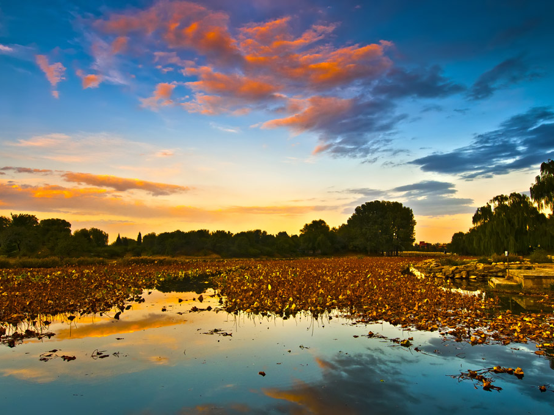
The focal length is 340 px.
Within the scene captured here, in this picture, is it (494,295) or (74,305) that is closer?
(74,305)

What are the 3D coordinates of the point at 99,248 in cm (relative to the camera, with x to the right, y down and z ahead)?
(-2948, 678, 5567)

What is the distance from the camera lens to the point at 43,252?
4033 cm

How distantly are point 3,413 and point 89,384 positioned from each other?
120 centimetres

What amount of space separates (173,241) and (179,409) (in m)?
70.5

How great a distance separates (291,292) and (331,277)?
612 centimetres

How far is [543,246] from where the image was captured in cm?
3932

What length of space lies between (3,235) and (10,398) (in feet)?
179

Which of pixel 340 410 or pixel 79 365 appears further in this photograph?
pixel 79 365

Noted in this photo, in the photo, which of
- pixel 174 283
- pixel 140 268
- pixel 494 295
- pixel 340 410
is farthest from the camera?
pixel 140 268

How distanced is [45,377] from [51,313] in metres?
5.86

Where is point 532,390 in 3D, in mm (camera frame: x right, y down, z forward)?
(4082, 2937, 5588)

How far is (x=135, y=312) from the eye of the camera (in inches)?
473

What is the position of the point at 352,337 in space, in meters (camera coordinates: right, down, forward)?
(1.92, 3.31, 8.74)

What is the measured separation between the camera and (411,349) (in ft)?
25.3

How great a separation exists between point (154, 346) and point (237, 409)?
3.75 meters

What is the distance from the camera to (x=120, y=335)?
883cm

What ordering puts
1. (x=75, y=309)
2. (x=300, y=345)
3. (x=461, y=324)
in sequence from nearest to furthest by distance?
(x=300, y=345)
(x=461, y=324)
(x=75, y=309)

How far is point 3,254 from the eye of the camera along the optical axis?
46.9 metres

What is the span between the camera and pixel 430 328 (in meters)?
9.34

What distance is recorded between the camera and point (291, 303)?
40.9 ft

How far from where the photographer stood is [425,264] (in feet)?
103
